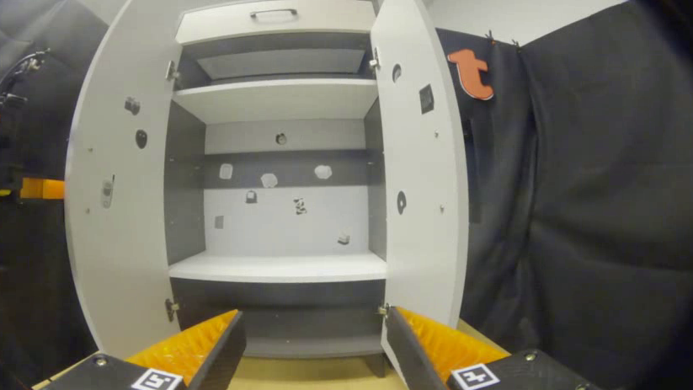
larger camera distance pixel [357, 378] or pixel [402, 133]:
Pixel [357, 378]
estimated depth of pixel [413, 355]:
98 mm
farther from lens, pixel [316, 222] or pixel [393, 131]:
Pixel [316, 222]
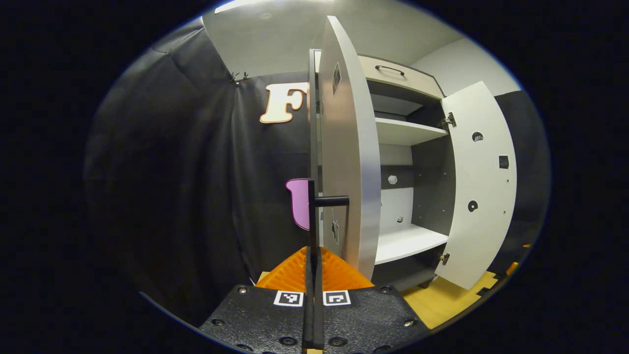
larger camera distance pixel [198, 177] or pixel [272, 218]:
Pixel [272, 218]
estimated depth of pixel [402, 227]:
643 mm
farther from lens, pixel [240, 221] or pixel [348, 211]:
Pixel [240, 221]
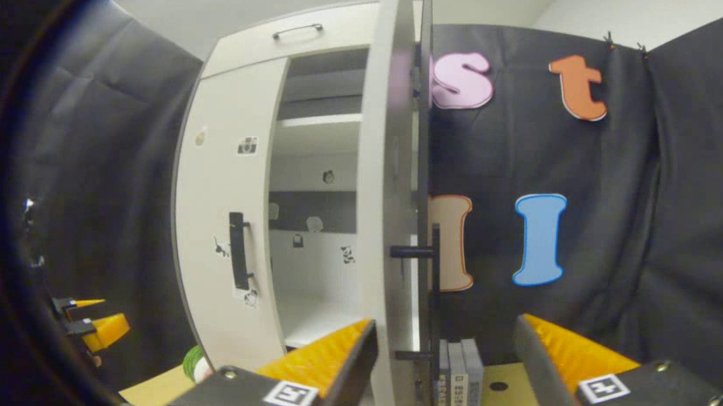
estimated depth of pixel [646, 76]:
422 mm
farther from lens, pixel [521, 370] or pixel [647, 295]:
Pixel [521, 370]
